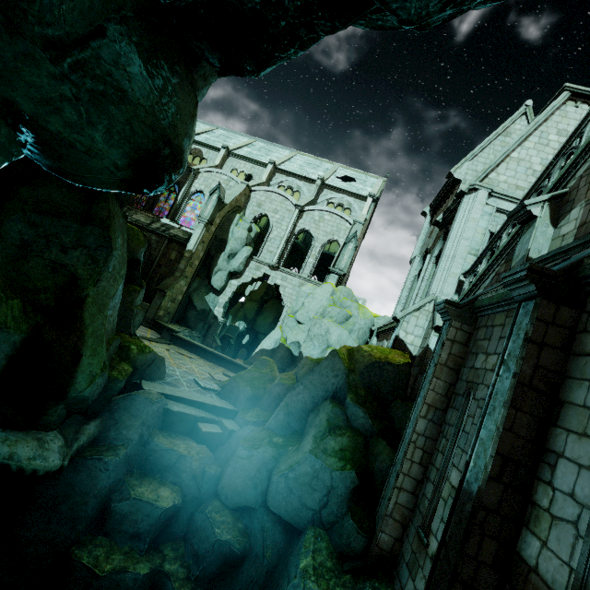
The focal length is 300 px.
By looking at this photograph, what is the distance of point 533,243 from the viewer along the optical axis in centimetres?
747

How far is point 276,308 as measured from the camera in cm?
4078

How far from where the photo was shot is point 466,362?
274 inches

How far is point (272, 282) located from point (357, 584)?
22.8 m

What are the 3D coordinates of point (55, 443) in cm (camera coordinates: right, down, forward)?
(-535, 333, 660)

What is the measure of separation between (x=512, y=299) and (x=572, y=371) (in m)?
2.15

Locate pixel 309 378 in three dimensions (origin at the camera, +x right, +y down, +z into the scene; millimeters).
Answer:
(488, 2848, 10070)

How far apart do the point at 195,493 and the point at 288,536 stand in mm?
2903

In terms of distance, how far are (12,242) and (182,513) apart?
809 centimetres

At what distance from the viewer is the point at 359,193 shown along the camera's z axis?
32125mm

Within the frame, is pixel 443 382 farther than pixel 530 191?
No

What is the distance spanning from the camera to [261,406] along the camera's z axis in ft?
37.9

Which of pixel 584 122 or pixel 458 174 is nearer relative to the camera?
pixel 584 122

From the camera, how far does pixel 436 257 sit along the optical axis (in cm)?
1577

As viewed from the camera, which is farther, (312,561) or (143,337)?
(143,337)

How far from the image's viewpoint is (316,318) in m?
19.7

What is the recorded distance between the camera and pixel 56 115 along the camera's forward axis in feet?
15.6

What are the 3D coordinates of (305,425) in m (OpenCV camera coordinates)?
(0.34, 4.23, 9.56)

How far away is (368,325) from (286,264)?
26846 mm

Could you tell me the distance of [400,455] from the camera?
23.5 feet

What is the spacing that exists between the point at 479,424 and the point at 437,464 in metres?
2.63

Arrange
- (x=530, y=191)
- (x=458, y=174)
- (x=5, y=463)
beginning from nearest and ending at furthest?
1. (x=5, y=463)
2. (x=530, y=191)
3. (x=458, y=174)

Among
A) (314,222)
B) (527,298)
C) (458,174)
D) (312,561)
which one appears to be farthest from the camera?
(314,222)
